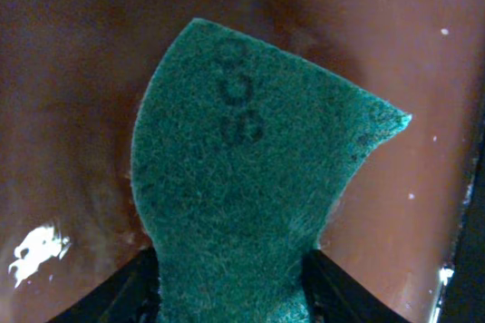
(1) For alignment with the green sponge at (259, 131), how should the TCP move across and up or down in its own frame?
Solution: Aligning the claw with the green sponge at (259, 131) in the gripper's frame takes 0.8 centimeters right and 4.3 centimeters up.
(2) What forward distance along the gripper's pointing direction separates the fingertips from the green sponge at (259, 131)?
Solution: To be level with the green sponge at (259, 131), the gripper must still advance 0.7 centimeters.
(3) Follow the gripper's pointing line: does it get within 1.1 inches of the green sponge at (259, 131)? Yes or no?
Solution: No.
